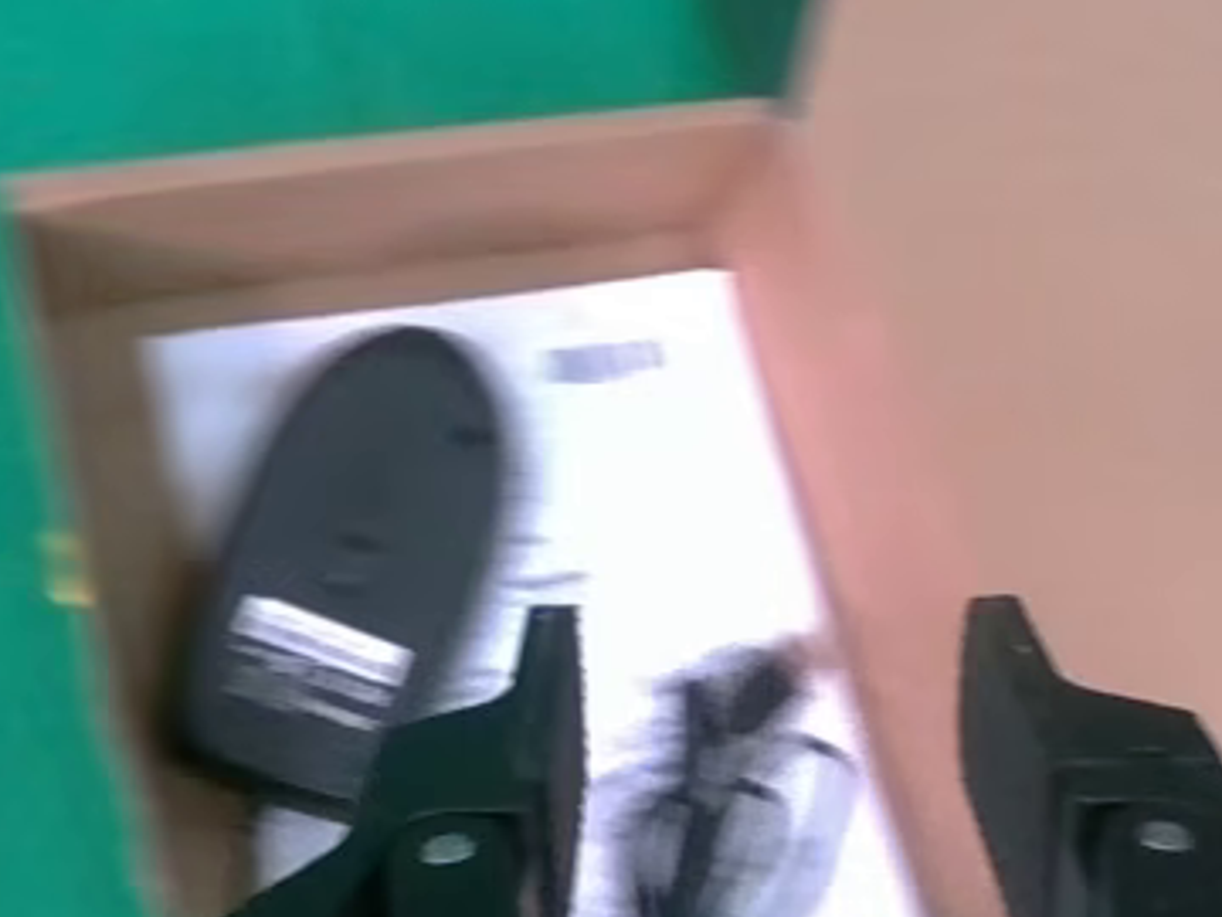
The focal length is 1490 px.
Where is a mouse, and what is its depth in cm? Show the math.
Location: (341, 565)
Edges: (250, 791), (464, 351)
Span in pixels = √((464 − 250)² + (791 − 351)²) = 489 px
Physical span ≈ 10.6 cm
Depth = focal length × physical span ÷ span in pixels = 1490 × 10.6 ÷ 489 = 32.3 cm
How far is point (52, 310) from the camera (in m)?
0.31
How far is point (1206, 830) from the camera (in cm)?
12.1
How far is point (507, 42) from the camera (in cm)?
38.8
